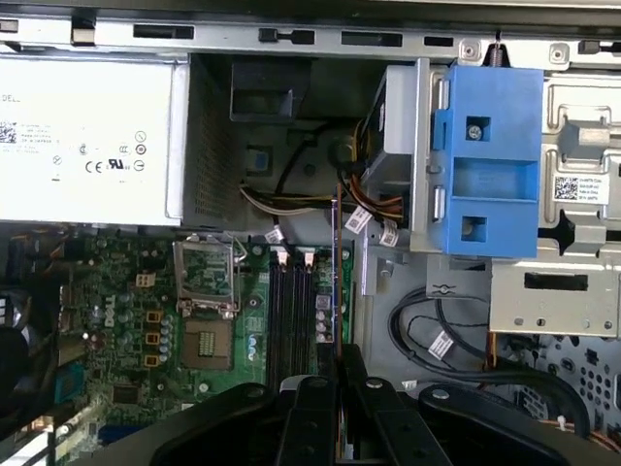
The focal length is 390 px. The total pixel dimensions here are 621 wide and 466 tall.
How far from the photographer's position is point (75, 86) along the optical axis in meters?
0.18

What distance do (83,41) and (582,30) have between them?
219 mm

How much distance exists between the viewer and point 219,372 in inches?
12.63

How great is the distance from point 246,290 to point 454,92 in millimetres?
222

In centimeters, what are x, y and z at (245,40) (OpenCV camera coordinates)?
(-2.9, -8.7, 16.8)

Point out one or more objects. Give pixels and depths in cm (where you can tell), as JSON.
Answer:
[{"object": "ram", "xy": [337, 277]}, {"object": "blue drive bracket", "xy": [485, 160], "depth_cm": 16.6}]

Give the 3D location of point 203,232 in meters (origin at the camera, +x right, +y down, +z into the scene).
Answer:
(-0.084, -0.004, 0.298)

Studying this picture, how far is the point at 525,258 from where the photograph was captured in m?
0.17

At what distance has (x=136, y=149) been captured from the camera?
0.18 meters

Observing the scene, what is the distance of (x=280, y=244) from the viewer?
32.0 cm

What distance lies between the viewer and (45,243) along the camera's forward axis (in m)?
0.27

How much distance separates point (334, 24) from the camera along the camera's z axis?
0.17 metres

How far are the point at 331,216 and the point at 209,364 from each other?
161 mm

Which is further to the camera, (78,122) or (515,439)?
(78,122)

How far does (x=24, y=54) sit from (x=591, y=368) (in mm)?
367

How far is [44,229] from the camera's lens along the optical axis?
25.9 cm

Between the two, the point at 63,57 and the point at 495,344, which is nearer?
the point at 63,57

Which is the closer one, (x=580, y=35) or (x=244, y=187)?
(x=580, y=35)
